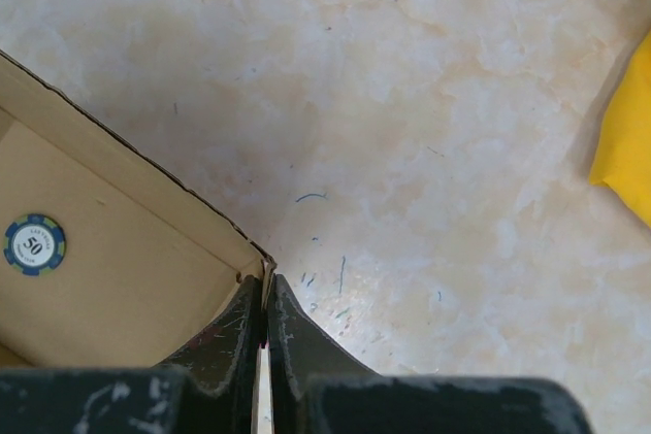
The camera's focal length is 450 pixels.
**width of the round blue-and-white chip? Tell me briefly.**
The round blue-and-white chip: about 4 cm.

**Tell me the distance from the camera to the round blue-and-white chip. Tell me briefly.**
Estimated at 29 cm.

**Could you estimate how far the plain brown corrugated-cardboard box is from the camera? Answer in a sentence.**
The camera is 28 cm from the plain brown corrugated-cardboard box.

